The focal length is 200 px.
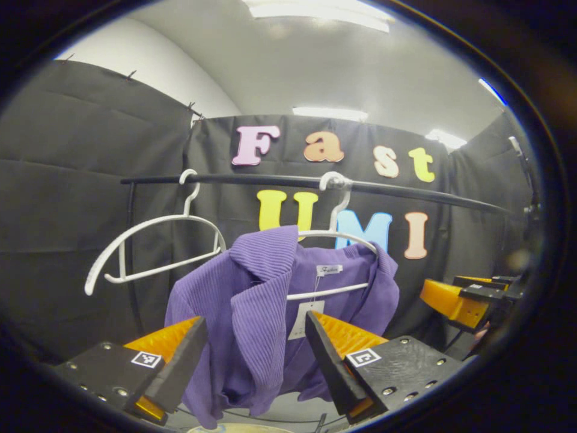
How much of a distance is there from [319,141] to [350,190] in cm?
107.0

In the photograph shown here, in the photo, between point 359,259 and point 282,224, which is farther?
point 282,224

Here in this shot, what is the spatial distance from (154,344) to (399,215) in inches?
49.95

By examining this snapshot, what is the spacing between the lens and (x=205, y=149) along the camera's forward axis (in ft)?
3.878

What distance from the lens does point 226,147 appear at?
1186 mm

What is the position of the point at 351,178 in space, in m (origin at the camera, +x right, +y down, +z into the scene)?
(0.405, -0.269, 1.153)

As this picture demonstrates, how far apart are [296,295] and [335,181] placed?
0.199 meters

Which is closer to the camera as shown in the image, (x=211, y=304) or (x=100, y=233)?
(x=211, y=304)

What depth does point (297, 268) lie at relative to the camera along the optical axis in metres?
0.276

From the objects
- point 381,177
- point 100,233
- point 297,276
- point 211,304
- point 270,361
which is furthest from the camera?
point 381,177

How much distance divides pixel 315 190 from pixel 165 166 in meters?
0.955

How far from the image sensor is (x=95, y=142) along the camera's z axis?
49.5 centimetres

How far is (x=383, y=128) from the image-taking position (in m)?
1.217

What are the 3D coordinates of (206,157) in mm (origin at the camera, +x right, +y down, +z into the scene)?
(-545, -469, 1171)

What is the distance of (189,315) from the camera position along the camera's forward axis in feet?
0.523

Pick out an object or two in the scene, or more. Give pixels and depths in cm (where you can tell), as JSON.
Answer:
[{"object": "white hanger", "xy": [332, 233]}, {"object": "rail", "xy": [287, 180], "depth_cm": 30.4}, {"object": "purple cardigan", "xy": [256, 307], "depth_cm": 16.1}]

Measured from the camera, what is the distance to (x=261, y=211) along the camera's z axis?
1.090m

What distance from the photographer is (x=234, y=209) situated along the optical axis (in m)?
1.088
